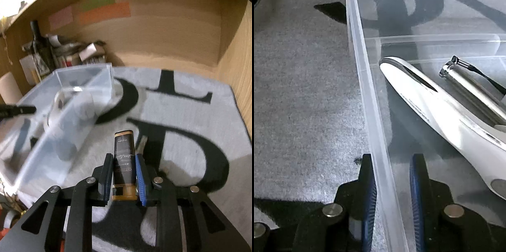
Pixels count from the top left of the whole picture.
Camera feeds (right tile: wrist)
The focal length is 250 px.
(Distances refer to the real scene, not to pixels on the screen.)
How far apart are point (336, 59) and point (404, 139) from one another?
92 mm

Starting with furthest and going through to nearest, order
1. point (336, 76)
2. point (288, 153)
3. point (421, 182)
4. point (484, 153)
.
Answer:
point (336, 76) → point (288, 153) → point (484, 153) → point (421, 182)

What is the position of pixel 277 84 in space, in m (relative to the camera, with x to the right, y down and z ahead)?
(-0.086, -0.033, 0.197)

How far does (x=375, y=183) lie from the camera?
0.309 feet

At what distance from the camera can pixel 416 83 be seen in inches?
6.25

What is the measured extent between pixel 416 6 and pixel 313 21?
0.113 metres

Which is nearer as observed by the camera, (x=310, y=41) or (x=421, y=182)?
(x=421, y=182)

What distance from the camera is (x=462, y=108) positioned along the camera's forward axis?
150mm

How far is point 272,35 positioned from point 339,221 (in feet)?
0.689

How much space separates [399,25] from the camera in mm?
184

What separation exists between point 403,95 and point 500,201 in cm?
10.1

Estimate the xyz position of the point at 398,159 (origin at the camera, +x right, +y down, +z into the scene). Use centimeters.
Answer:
(1.3, 2.3, 17.2)

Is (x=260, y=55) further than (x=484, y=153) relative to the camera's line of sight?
Yes

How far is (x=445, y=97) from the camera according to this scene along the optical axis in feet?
0.497

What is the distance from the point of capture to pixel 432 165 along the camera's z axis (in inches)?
6.70

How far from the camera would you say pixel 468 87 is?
0.598 ft

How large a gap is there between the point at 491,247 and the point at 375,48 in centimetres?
17.3

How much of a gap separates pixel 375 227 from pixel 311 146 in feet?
0.230

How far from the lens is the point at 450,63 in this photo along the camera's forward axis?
191 millimetres

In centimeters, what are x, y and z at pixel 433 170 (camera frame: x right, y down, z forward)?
(3.6, 3.1, 16.8)

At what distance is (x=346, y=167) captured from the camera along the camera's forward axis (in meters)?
0.168

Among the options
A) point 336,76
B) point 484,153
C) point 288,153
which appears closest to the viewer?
point 484,153

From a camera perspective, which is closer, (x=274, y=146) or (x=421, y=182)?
(x=421, y=182)
